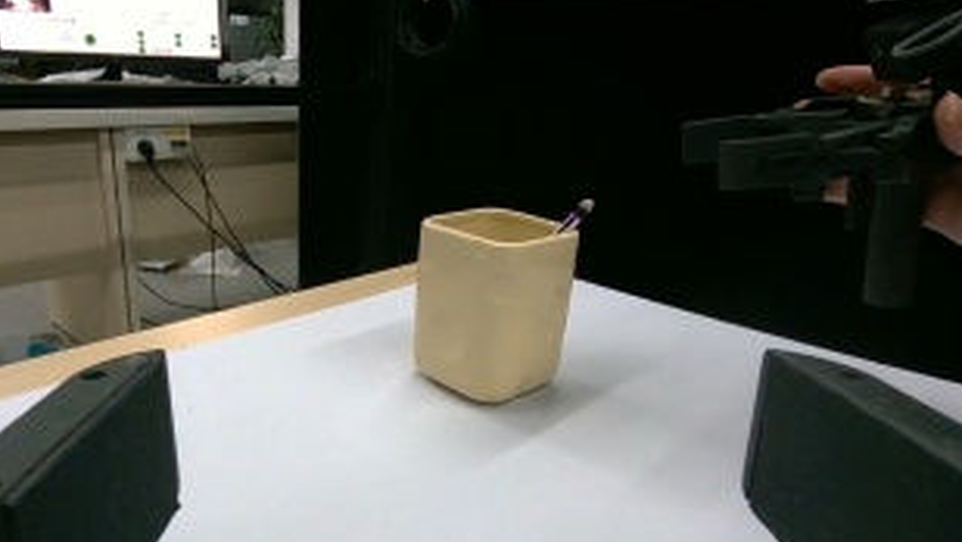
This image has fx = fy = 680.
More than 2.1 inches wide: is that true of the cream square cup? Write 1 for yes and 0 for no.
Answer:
1
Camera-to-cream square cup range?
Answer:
15.7 inches
